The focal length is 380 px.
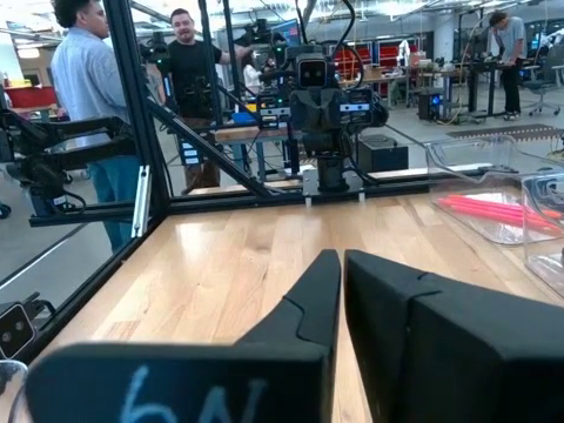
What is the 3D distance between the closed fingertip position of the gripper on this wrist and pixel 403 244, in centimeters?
47.7

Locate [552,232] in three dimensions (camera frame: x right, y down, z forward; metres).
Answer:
(0.400, 0.030, 0.530)

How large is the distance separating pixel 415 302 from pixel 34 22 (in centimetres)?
519.6

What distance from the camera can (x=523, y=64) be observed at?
4.023m

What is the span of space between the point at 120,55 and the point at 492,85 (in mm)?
4485

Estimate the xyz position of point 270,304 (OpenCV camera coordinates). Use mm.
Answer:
(-12, 110, 449)

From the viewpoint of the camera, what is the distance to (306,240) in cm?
61.2

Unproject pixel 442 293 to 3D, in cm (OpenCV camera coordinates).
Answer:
(2.8, 1.4, 6.4)

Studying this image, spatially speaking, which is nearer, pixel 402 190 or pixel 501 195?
pixel 501 195

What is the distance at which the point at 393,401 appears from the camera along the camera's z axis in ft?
0.220

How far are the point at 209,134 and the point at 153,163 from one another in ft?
4.208

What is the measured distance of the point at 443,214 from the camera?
641 millimetres

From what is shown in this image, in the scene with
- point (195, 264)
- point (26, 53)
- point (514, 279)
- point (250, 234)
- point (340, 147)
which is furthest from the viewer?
point (26, 53)

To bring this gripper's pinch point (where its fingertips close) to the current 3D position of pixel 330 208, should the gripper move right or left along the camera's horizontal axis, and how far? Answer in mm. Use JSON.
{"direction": "right", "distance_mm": 79}

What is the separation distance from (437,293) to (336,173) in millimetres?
709

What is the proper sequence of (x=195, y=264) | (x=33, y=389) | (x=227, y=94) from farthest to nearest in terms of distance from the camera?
(x=227, y=94), (x=195, y=264), (x=33, y=389)

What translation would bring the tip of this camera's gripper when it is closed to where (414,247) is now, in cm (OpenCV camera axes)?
(17.6, 3.4, 43.4)

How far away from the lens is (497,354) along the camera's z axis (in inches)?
1.45

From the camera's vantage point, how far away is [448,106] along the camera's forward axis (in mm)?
4233

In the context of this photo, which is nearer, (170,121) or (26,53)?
(170,121)

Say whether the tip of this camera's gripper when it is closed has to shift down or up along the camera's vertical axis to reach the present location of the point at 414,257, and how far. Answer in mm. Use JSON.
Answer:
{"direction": "down", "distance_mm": 46}

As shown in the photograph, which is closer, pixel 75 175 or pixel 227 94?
pixel 75 175

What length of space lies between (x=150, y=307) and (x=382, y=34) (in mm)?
4517

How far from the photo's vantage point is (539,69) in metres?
4.114

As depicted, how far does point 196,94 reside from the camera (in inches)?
101.80

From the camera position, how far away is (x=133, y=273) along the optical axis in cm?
57.9

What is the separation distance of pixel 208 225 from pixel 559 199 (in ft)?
2.038
